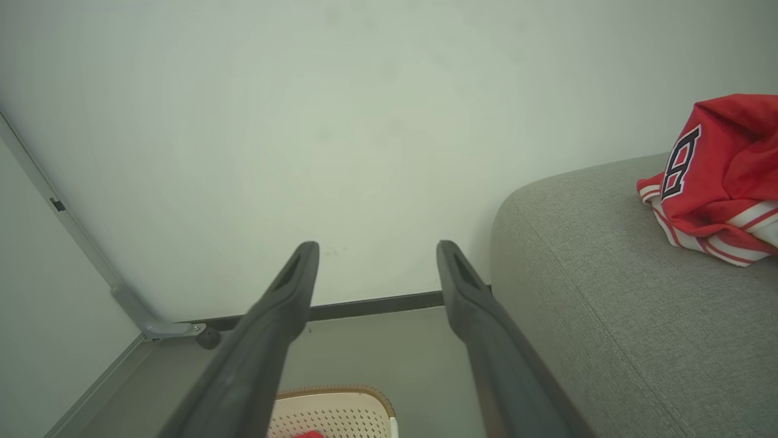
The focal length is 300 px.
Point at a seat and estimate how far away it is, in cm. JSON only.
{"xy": [607, 292], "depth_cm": 27.3}
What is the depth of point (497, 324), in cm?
7.3
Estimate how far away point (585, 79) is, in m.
0.480
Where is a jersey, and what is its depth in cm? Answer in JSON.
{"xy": [720, 177], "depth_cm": 23.0}
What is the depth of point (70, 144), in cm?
62.6
